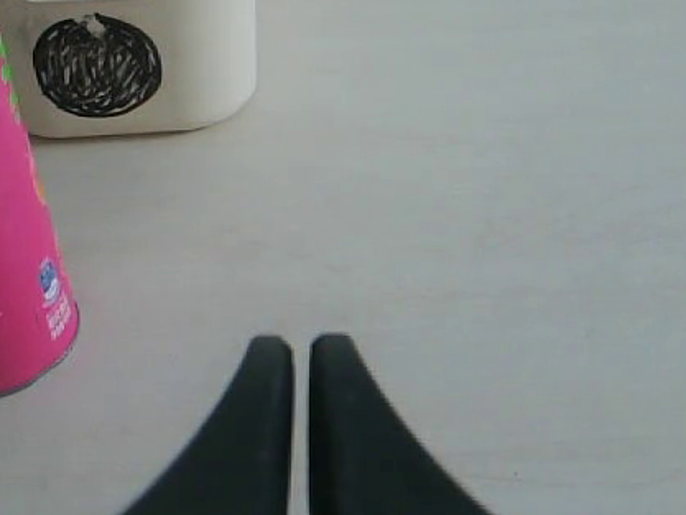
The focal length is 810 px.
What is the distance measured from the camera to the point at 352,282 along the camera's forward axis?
373 millimetres

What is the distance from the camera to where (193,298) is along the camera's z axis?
1.202 ft

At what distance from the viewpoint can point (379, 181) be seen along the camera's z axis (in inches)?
16.87

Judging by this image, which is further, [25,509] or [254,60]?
[254,60]

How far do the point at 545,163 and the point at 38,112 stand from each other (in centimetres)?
28.1

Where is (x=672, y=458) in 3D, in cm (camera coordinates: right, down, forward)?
(11.8, 7.1, 30.7)

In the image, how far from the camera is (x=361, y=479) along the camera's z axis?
8.2 cm

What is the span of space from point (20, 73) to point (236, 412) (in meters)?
0.385

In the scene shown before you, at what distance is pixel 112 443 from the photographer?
0.311 m

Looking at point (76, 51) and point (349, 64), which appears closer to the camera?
point (76, 51)

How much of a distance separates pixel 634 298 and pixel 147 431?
21.3cm

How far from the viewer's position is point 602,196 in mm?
419

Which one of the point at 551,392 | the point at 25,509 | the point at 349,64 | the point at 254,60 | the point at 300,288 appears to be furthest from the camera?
the point at 349,64

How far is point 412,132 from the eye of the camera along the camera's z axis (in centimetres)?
46.4

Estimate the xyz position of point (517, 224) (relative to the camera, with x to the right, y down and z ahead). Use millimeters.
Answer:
(86, -16, 403)

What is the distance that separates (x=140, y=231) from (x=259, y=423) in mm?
324

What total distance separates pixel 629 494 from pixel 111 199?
276 millimetres

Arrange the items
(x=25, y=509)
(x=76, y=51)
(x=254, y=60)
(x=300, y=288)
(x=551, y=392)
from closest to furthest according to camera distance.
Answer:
(x=25, y=509), (x=551, y=392), (x=300, y=288), (x=76, y=51), (x=254, y=60)

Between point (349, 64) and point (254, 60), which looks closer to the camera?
point (254, 60)

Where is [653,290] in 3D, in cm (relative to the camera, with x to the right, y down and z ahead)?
(13.7, 1.4, 36.9)

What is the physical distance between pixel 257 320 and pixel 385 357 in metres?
0.059

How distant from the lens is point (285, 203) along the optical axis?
0.416m

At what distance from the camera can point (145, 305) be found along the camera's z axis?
1.191 feet
